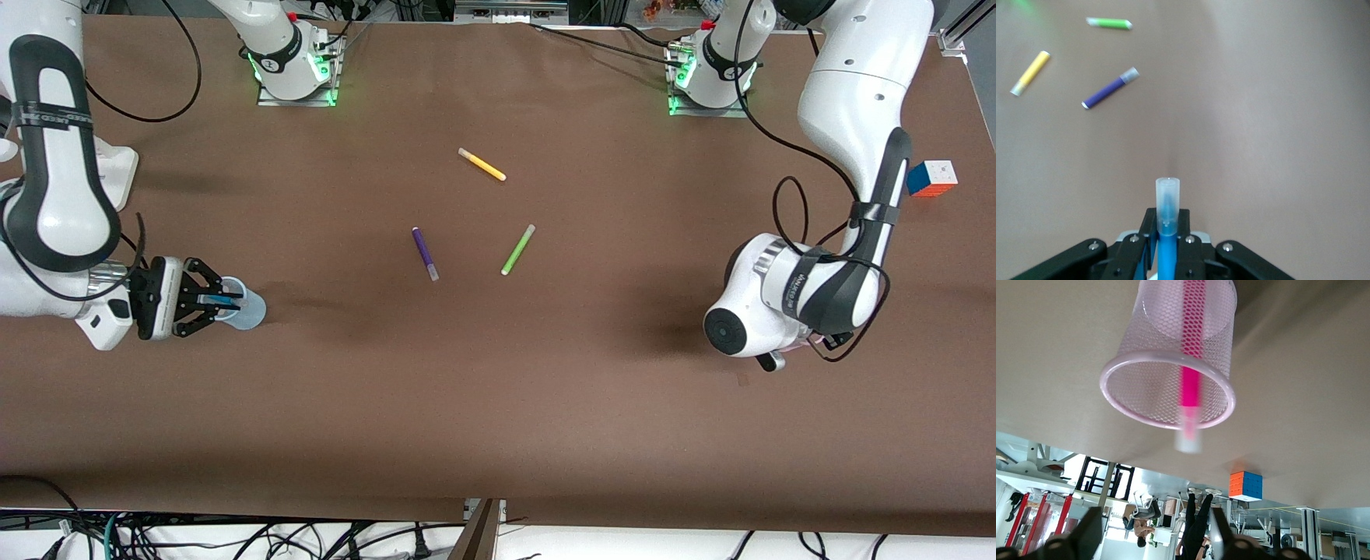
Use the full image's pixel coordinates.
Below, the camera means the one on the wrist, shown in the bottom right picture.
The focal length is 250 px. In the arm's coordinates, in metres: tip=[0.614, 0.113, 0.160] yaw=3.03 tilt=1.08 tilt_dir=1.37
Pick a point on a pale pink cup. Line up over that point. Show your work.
Pale pink cup: pixel (1152, 370)
Spot straight below the gripper: (1174, 414)
Gap right in the picture: about -0.024 m
Gap up in the picture: about 0.006 m
Picture right, in the arm's axes = (cos(yaw), sin(yaw)) = (cos(3.03), sin(3.03)) = (-0.994, 0.111)
Picture up, in the arm's axes = (-sin(yaw), cos(yaw)) = (-0.111, -0.994)
Move = gap right * picture right + gap up * picture up = -0.024 * (-0.994, 0.111) + 0.006 * (-0.111, -0.994) = (0.023, -0.009) m
New position = tip + move = (0.614, 0.113) + (0.023, -0.009) = (0.637, 0.104) m
Length of the move = sqrt(0.023^2 + (-0.009)^2) = 0.025 m
Lined up already (within 0.02 m)? 0.025 >= 0.02, so no
